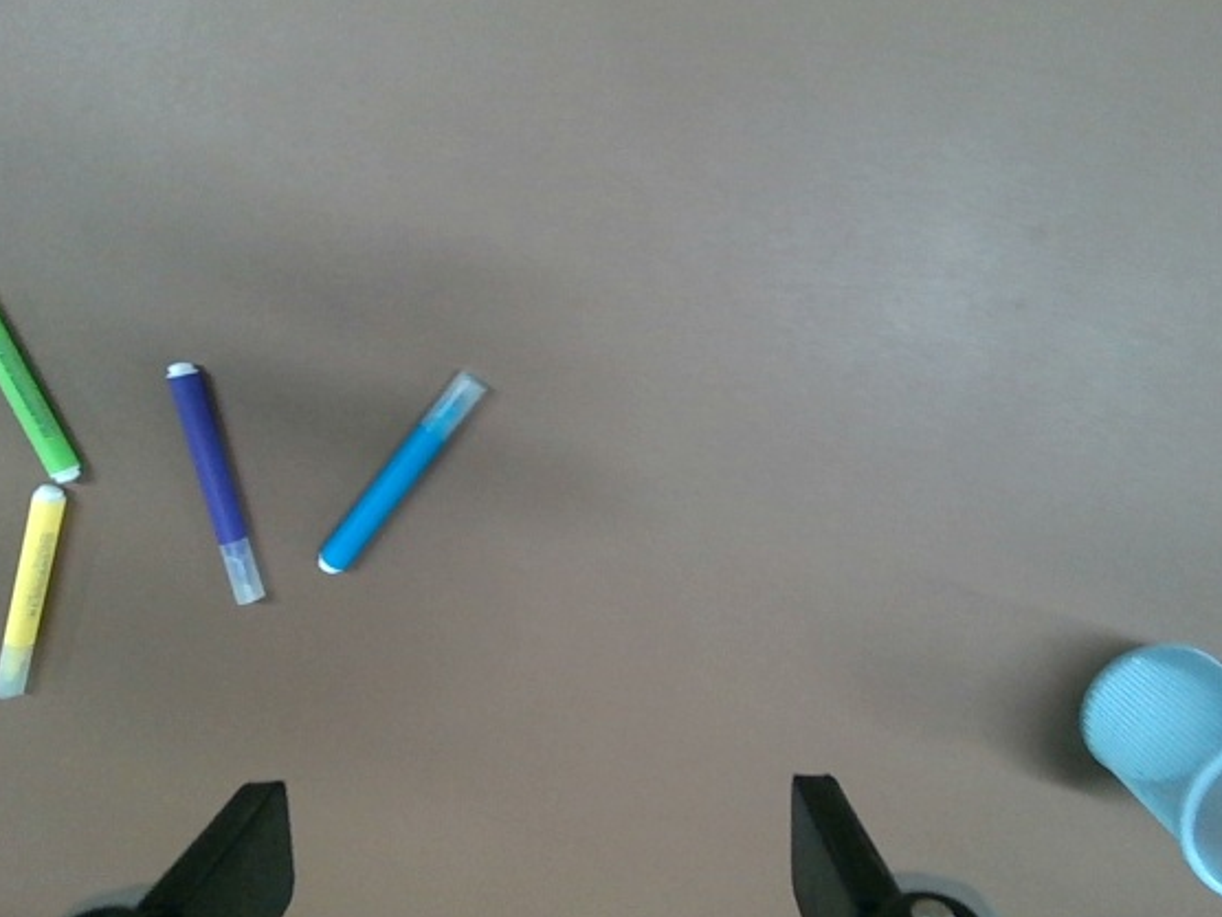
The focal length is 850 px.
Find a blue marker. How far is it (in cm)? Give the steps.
Position in the image: (464, 392)
Endpoints: (325, 570), (473, 379)
Size in pixels = √((473 - 325)² + (570 - 379)²) = 242 px
Physical size ≈ 13.1 cm
Distance = focal length × physical size / size in pixels = 850 × 13.1 / 242 = 46.0 cm
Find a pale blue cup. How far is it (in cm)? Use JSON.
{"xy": [1201, 744], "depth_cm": 38.1}
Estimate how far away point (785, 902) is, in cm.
50.5
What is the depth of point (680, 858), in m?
0.50
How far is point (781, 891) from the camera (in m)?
0.50
